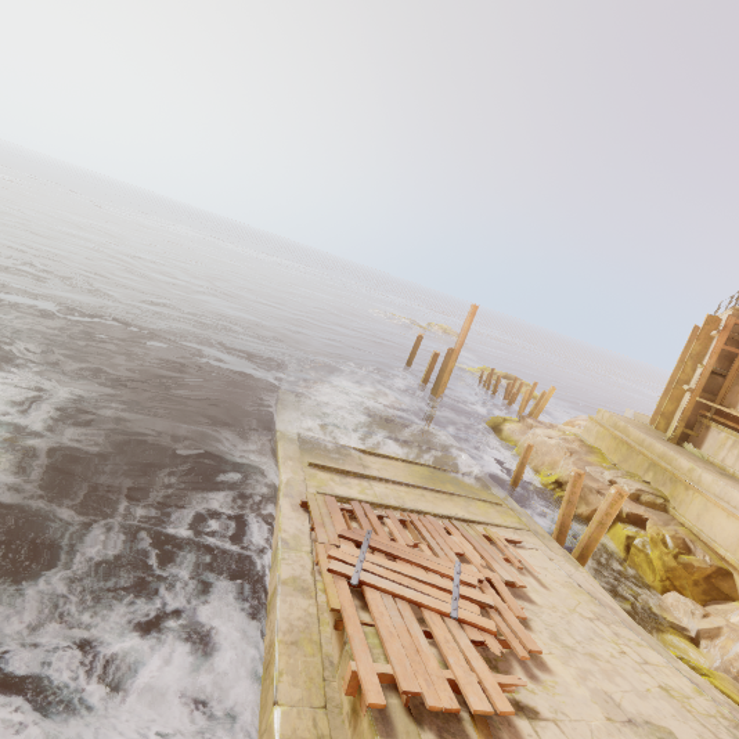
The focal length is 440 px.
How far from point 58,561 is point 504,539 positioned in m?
8.66

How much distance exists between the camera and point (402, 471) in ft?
42.4

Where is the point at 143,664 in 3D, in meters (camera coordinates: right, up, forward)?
(-3.04, -3.97, 6.25)

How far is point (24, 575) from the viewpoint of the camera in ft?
22.3

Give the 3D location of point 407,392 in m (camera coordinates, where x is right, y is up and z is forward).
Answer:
(2.24, -1.29, 25.87)

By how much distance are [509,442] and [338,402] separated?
7.60 m

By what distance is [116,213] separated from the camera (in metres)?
79.4

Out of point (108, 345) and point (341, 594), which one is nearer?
point (341, 594)

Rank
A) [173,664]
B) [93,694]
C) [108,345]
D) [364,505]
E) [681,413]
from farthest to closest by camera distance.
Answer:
[108,345], [681,413], [364,505], [173,664], [93,694]

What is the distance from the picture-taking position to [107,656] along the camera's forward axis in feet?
20.2

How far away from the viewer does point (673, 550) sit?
444 inches

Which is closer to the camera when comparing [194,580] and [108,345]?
[194,580]

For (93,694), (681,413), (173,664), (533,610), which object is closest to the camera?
(93,694)

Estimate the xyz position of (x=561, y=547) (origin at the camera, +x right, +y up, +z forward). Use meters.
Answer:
(4.74, -4.37, 11.09)

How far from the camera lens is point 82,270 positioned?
27.9m

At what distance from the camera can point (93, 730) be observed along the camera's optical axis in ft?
17.6

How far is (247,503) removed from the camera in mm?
10114

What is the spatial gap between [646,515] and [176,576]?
473 inches

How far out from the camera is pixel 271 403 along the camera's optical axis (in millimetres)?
17250

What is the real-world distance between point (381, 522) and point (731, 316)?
1380 cm

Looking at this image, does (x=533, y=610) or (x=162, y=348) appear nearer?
(x=533, y=610)

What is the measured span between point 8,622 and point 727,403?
741 inches

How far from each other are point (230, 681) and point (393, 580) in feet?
8.36
